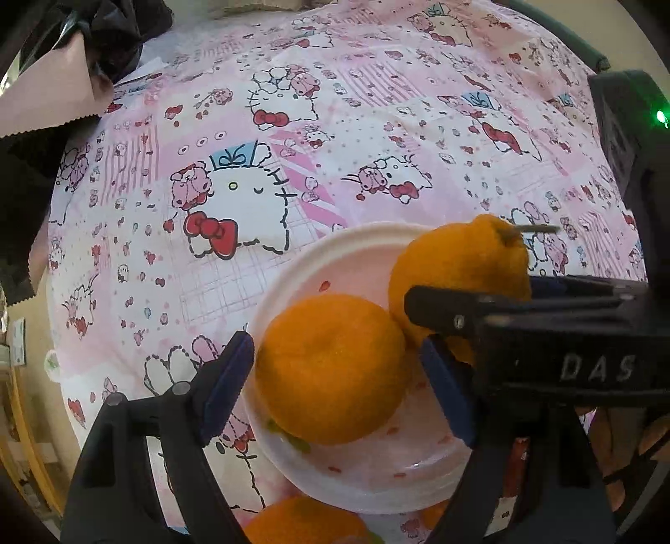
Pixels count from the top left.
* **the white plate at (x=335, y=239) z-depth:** 0.175 meters
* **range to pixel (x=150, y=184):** 0.207 meters
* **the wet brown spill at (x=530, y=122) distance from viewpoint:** wet brown spill not found
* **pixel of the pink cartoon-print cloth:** (x=377, y=126)
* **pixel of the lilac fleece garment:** no lilac fleece garment in this image
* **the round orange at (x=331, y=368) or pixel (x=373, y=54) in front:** the round orange at (x=331, y=368)
